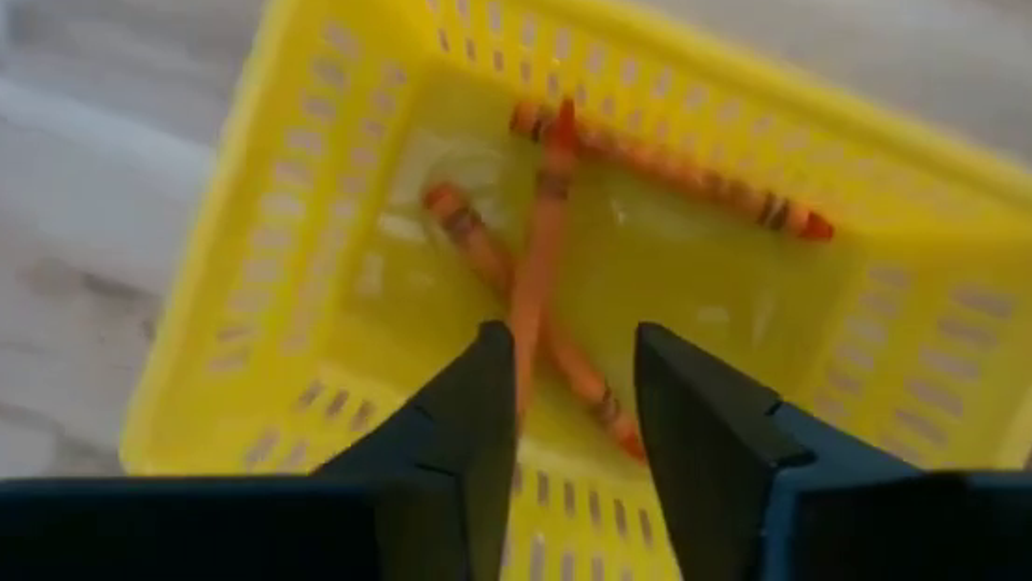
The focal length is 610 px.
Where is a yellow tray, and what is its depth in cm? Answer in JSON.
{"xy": [254, 357], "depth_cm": 13.6}
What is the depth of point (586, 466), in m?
0.16
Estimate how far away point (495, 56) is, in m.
0.14
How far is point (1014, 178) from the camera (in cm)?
10.4
